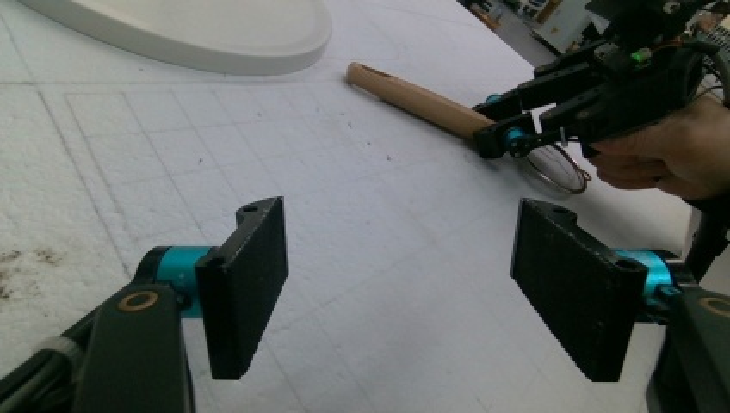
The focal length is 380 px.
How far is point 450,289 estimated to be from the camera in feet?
0.566

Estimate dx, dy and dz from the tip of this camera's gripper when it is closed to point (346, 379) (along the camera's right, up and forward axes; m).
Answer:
(-0.016, -0.050, 0.010)

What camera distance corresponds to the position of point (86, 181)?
4.90 inches

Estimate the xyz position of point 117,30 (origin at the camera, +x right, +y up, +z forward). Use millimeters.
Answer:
(-112, 80, 168)

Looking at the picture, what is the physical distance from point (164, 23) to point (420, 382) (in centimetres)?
20.0

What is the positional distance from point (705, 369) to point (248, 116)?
18.2 centimetres

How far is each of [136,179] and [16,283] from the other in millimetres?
48

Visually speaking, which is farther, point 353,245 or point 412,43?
point 412,43

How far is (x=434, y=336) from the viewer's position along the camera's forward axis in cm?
15.1

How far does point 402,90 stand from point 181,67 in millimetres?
136

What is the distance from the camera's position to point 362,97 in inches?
9.86

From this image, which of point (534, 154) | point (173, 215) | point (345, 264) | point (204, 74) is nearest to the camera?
point (173, 215)

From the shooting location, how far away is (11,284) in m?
0.097

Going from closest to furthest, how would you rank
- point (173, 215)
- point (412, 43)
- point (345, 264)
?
point (173, 215)
point (345, 264)
point (412, 43)

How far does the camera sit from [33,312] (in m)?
0.096

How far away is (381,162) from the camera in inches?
8.36

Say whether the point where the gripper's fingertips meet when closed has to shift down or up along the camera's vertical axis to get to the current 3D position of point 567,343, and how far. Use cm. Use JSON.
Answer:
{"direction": "down", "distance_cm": 2.3}

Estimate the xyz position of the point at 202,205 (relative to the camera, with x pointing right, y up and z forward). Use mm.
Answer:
(-61, 0, 140)

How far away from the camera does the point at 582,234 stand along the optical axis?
8.2 centimetres

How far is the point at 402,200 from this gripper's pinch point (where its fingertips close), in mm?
86

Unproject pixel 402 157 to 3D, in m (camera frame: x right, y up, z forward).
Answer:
(0.022, 0.030, 0.225)

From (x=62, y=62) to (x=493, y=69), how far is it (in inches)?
16.61

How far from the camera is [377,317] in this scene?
14.5 cm

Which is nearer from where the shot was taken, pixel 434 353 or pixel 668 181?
pixel 434 353

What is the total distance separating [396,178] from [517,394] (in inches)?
4.66

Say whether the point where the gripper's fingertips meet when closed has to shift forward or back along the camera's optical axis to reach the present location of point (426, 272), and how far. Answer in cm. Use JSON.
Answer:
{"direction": "forward", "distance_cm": 5.9}

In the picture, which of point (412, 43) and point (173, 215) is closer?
point (173, 215)
